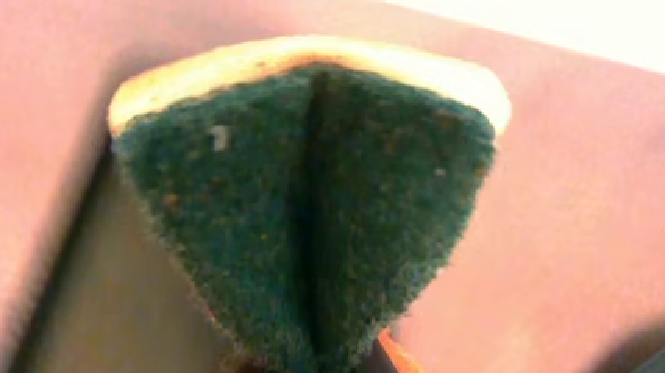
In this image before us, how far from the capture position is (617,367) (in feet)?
1.091

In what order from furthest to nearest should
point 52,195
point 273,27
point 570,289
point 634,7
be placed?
point 634,7, point 273,27, point 570,289, point 52,195

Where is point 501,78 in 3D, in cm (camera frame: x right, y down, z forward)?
(13.6, -8.7, 40.8)

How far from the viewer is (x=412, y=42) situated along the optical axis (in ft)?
1.325

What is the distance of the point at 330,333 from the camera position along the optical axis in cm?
7.5

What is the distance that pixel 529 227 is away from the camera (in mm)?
359

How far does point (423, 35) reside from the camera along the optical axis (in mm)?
410

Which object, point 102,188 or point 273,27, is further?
point 273,27

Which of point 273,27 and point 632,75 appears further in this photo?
point 632,75

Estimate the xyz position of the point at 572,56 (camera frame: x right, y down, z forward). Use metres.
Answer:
(0.204, -0.111, 0.434)

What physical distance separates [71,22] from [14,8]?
0.040m

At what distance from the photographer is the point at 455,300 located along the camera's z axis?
0.327m

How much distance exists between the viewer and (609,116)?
0.416 m

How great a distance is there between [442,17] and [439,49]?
34mm

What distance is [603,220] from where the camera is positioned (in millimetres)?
375

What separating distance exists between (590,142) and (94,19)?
386mm

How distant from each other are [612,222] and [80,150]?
1.220 ft

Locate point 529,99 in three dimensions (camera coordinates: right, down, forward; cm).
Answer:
(15.7, -7.0, 40.5)

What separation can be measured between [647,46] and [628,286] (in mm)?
232

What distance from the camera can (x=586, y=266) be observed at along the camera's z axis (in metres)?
0.357

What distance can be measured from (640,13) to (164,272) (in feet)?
1.387

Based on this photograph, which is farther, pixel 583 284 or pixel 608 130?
pixel 608 130

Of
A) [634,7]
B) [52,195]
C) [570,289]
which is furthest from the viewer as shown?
[634,7]
